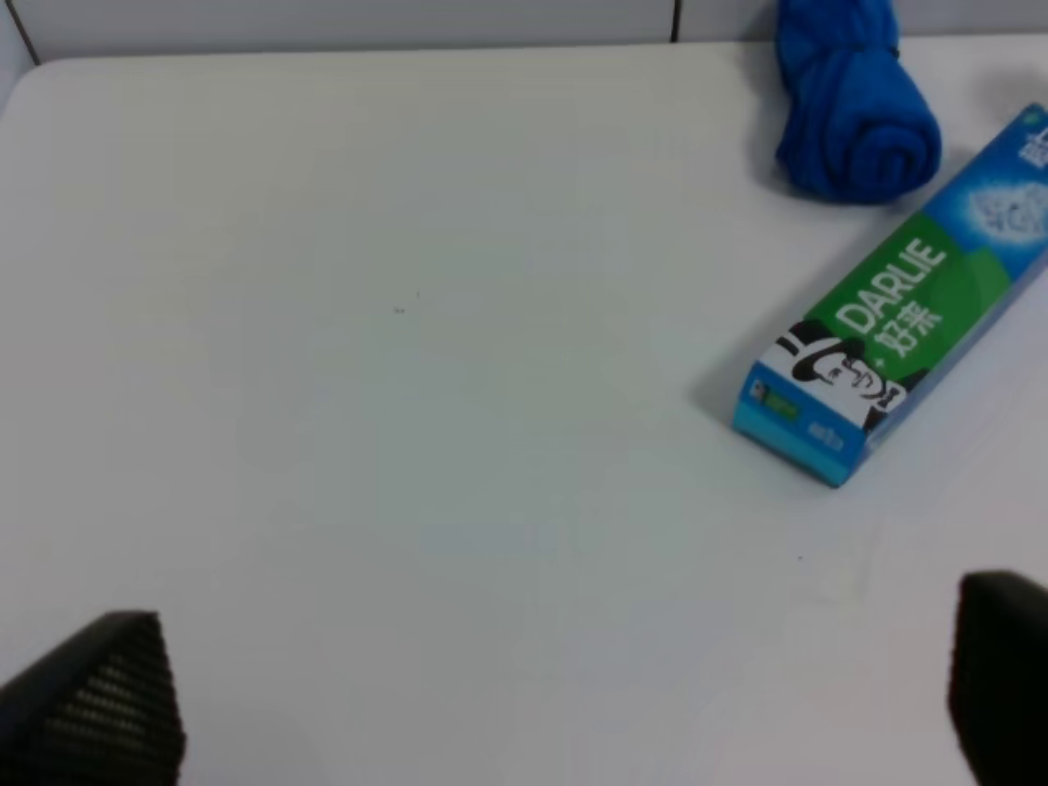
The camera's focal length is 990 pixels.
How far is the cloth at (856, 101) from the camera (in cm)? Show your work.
True span ≈ 6.8 cm
Edge pixels: (790, 102), (925, 100)
Span in the image = √((925 - 790)² + (102 - 100)²) = 135 px
Depth = focal length · true span / span in the image = 990 · 6.8 / 135 = 49.9 cm
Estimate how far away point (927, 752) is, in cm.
35.7
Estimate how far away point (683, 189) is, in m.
0.548
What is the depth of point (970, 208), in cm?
46.7
